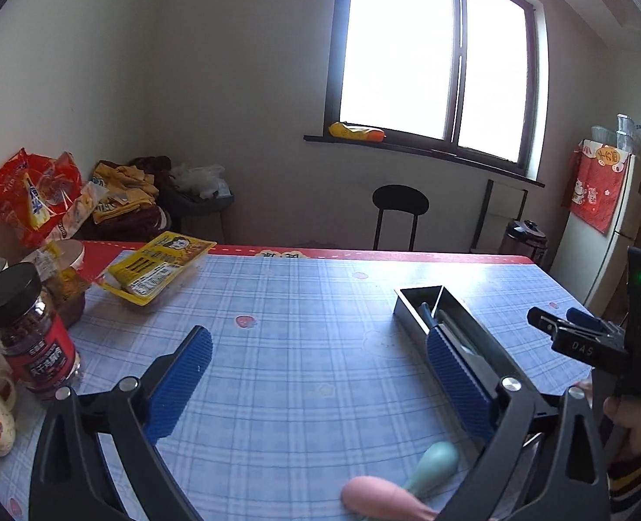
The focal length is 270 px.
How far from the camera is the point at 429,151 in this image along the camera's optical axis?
1.164m

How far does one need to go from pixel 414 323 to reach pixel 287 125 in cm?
103.5

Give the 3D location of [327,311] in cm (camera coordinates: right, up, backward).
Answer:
(1.0, -7.3, -38.5)

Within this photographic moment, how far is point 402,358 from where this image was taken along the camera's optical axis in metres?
0.310

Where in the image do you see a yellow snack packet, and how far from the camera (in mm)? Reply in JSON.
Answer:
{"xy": [159, 271], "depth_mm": 351}

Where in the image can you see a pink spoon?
(385, 498)

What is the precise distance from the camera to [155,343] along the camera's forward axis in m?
0.283

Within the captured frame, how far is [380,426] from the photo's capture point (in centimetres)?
22.5

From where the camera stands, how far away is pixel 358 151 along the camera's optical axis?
3.768 ft

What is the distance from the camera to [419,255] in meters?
0.573

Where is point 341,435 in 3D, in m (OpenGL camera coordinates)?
(0.019, -0.166, -0.216)

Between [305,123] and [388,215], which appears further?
[388,215]

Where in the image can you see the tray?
[412, 305]

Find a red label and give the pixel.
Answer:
(43,361)

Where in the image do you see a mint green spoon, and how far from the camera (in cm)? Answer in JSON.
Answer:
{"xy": [433, 459], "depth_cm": 18.0}

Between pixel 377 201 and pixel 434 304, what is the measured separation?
770 millimetres

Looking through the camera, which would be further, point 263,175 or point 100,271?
point 263,175

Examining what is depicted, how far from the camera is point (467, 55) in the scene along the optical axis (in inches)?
40.15

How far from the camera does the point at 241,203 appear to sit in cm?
119.5

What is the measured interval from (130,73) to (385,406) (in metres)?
1.335

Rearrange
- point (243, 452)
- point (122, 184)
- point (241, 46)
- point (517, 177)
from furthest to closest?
point (517, 177) → point (241, 46) → point (122, 184) → point (243, 452)

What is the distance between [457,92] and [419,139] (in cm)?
39.4
